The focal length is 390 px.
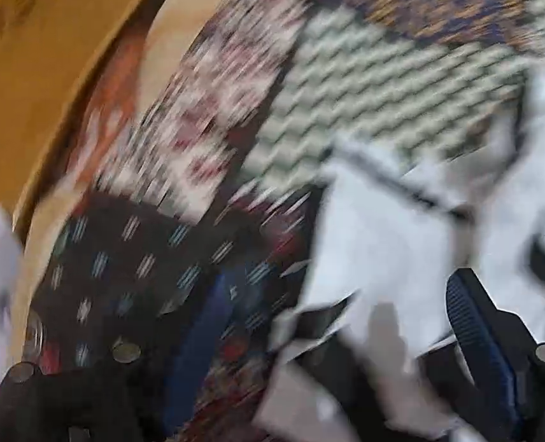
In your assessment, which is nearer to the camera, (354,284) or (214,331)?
(214,331)

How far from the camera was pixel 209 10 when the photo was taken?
27.3 centimetres

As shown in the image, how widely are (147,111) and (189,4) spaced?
0.416 feet

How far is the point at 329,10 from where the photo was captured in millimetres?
285

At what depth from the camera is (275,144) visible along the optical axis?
9.15 inches

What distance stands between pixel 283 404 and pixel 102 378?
0.108 meters

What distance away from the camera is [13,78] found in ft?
0.957

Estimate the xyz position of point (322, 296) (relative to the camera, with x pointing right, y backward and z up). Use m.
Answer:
(0.023, -0.182, -0.036)

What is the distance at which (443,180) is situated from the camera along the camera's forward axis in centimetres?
22.0

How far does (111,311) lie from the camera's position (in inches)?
6.38

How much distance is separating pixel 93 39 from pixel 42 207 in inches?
8.07

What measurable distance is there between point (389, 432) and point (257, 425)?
2.27 inches

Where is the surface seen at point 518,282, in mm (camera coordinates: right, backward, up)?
(115, -159, -33)

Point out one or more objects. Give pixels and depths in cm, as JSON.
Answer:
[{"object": "cardboard sheet", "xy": [18, 53], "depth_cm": 30.1}, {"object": "quilt", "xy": [400, 46], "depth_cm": 29.6}]

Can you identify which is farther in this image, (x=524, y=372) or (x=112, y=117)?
(x=112, y=117)

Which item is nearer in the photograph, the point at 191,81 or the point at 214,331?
the point at 214,331

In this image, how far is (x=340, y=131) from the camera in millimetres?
248

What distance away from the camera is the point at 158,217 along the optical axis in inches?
7.39
